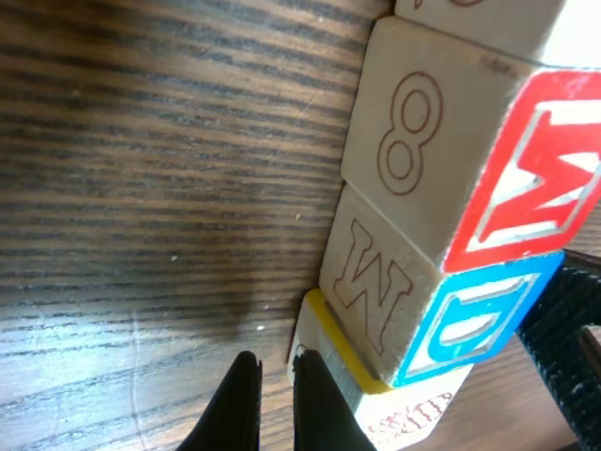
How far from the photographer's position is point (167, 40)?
5.6cm

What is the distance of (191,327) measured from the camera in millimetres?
91

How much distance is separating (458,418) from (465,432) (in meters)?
0.028

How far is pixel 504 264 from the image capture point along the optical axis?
0.069 metres

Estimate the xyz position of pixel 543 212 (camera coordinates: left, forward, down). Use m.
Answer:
(-0.036, 0.065, -0.002)

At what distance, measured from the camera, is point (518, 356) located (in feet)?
0.630

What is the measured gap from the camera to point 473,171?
5.4cm

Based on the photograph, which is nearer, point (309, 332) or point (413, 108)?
point (413, 108)

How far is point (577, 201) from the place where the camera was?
67 millimetres

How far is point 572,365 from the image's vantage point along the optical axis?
8.3cm

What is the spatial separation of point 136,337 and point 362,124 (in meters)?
0.063

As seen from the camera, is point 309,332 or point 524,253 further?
point 309,332

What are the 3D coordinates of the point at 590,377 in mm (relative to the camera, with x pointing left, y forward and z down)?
(-54, 82, 29)

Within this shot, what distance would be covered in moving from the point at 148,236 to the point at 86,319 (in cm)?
2.2

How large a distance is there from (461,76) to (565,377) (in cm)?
6.5

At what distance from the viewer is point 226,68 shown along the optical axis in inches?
2.44

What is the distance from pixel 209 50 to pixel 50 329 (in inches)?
2.31

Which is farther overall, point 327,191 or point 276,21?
point 327,191

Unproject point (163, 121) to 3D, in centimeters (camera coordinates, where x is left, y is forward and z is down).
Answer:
(2.1, 6.2, -1.6)

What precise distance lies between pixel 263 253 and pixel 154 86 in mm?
41

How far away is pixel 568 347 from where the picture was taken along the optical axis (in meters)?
0.084
